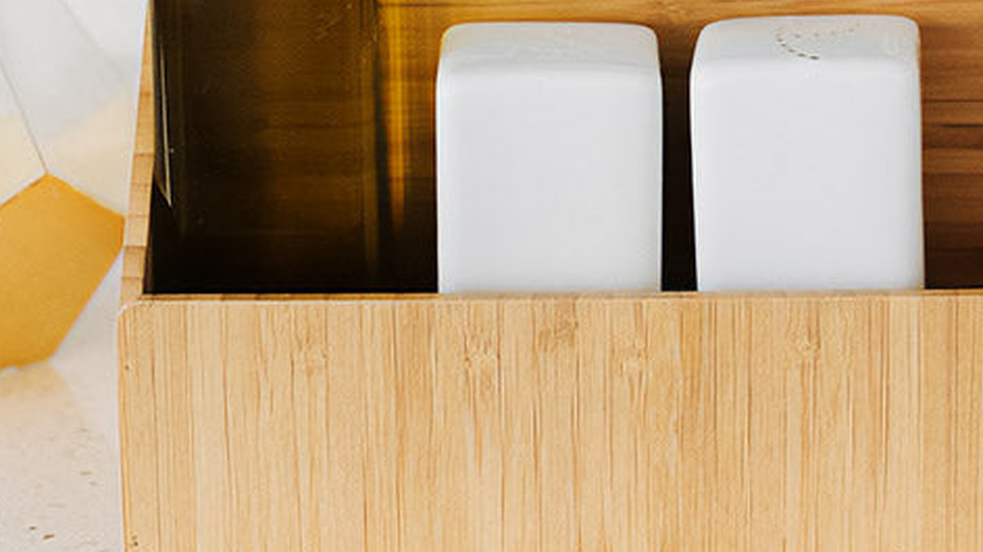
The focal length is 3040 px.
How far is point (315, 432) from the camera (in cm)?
78.8
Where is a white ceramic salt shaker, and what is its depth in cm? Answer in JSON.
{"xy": [548, 157], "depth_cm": 81.5}
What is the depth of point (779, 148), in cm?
81.6
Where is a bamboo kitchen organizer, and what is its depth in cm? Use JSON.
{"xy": [827, 392], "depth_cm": 78.7}
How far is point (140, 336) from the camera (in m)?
0.781
